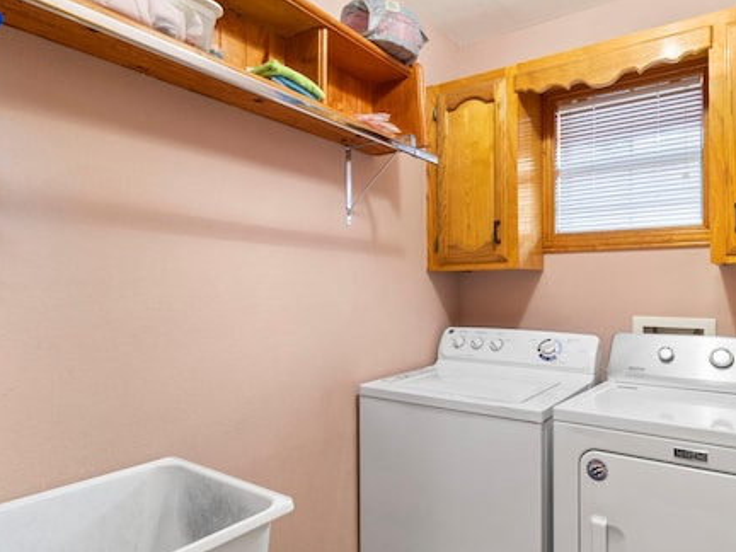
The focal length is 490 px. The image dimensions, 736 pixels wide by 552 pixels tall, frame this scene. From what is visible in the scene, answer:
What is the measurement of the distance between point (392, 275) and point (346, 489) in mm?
876

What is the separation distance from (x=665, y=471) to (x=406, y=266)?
129 cm

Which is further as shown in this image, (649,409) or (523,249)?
(523,249)

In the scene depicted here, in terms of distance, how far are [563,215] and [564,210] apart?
25mm

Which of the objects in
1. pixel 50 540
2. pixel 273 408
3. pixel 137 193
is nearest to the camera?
pixel 50 540

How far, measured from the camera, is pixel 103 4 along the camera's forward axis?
1066 mm

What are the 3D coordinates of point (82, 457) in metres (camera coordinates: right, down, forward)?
(-0.65, 0.42, 1.19)

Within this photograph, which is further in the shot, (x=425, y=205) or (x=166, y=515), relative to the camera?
(x=425, y=205)

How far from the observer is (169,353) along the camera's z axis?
1.36m

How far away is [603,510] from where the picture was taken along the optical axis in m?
1.29

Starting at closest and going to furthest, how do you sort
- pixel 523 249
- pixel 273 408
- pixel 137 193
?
pixel 137 193 → pixel 273 408 → pixel 523 249

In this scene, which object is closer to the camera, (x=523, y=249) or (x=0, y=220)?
(x=0, y=220)

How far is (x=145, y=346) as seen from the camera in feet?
4.30

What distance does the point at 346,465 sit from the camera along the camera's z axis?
6.08ft

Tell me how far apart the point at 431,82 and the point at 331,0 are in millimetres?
697

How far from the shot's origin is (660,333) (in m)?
1.89

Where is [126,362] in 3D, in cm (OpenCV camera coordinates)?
(-59, 22, 127)

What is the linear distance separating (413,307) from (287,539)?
1.05 metres

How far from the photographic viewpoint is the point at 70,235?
1197mm

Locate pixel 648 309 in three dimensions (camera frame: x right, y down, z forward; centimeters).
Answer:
(119, 14, 195)

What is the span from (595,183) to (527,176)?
321 mm

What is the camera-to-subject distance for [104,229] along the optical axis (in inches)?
49.3

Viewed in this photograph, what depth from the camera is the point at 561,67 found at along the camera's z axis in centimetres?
194
